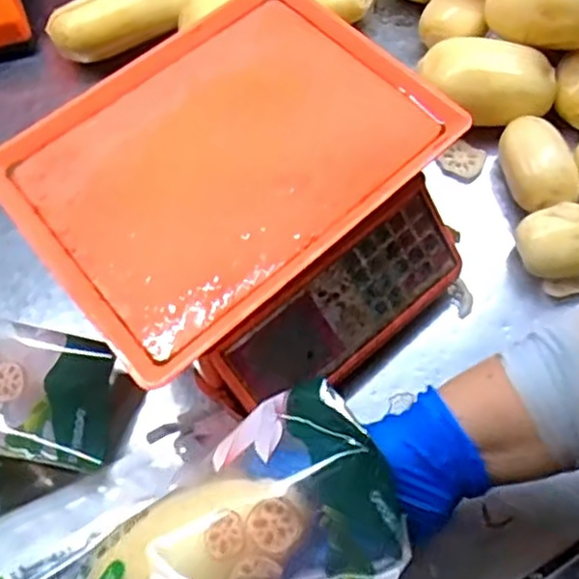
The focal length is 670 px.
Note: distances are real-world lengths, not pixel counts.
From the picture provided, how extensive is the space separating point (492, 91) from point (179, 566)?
0.45 meters

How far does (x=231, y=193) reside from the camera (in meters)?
0.48

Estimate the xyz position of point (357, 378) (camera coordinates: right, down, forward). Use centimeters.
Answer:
(5.6, 6.6, 54.5)

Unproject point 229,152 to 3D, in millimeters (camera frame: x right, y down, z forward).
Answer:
(-45, -106, 497)

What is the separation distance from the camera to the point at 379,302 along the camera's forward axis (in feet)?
1.70

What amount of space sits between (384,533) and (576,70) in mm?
443

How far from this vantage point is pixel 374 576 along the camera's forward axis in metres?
0.40

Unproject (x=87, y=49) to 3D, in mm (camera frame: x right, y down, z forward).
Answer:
(-206, -249, 667)

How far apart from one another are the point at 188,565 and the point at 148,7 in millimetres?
518

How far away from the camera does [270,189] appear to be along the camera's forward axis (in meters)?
0.48

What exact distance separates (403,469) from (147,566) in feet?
0.49

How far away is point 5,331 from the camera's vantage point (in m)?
0.55

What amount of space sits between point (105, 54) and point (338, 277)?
37.5 cm

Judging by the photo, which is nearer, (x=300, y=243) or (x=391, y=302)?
(x=300, y=243)

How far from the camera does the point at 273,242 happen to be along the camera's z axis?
47.2 cm

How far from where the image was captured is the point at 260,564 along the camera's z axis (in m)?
0.40

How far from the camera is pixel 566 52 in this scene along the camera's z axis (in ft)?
1.95

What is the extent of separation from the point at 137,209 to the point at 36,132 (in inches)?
4.37

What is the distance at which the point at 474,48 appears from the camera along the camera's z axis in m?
0.58
